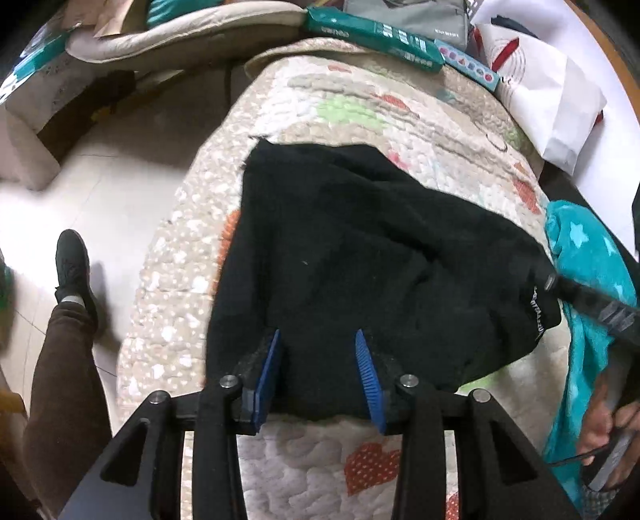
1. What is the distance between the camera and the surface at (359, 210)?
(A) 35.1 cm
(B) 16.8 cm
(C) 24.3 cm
(B)
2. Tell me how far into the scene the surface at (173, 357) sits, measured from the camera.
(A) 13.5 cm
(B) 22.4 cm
(A)
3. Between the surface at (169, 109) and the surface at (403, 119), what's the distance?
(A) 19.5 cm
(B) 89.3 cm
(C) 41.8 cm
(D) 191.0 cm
(B)
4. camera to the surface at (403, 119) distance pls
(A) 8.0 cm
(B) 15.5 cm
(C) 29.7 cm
(C)
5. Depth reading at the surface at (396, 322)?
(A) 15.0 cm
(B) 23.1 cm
(A)
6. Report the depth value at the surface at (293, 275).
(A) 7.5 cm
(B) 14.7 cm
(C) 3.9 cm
(B)
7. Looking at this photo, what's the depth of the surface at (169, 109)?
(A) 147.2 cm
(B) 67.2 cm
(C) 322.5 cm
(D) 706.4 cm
(B)
